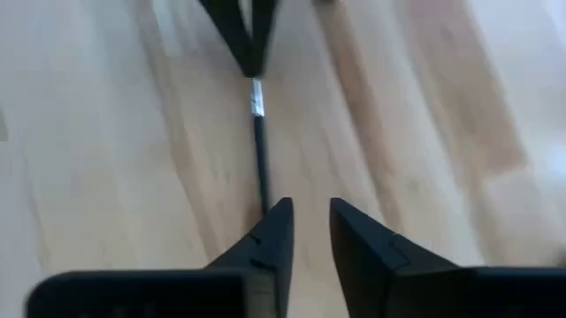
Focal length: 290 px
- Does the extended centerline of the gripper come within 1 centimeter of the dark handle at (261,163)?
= Nope
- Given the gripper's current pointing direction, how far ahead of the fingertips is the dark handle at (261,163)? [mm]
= 44
